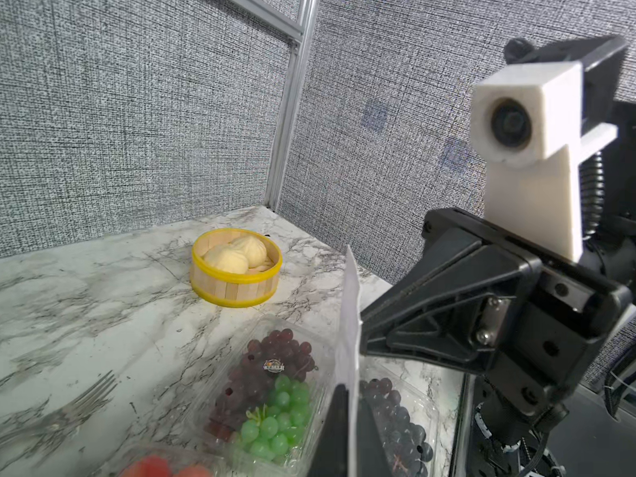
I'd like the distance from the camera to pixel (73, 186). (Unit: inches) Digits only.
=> 19.9
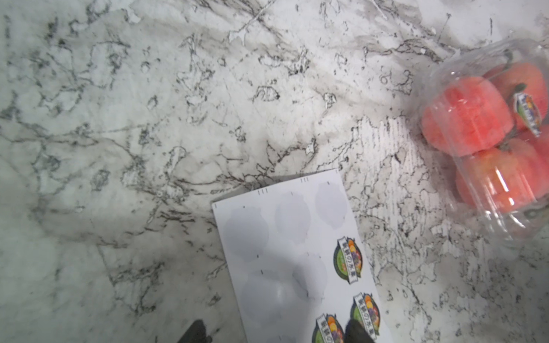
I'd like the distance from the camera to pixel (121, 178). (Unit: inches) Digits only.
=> 4.1
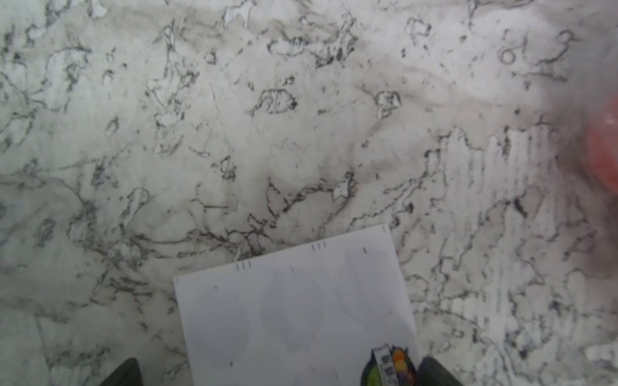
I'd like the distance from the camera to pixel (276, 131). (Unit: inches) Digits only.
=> 3.9
